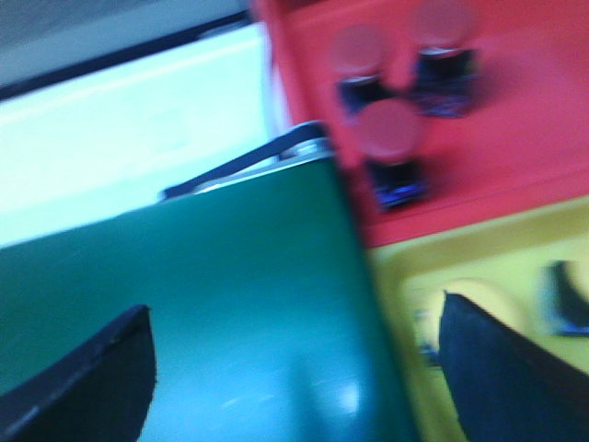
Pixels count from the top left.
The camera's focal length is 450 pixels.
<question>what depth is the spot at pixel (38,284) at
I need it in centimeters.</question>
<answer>About 25 centimeters from the camera.</answer>
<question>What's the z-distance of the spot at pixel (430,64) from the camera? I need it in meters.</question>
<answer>Its depth is about 0.28 meters.</answer>
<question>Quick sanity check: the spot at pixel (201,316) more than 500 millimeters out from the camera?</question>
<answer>no</answer>
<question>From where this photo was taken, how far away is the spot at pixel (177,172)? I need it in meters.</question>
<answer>It's roughly 0.35 meters from the lens.</answer>
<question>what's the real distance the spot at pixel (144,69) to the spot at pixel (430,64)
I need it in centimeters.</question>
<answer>~25 centimeters</answer>
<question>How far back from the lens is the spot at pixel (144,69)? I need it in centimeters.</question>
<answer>Roughly 40 centimeters from the viewpoint.</answer>
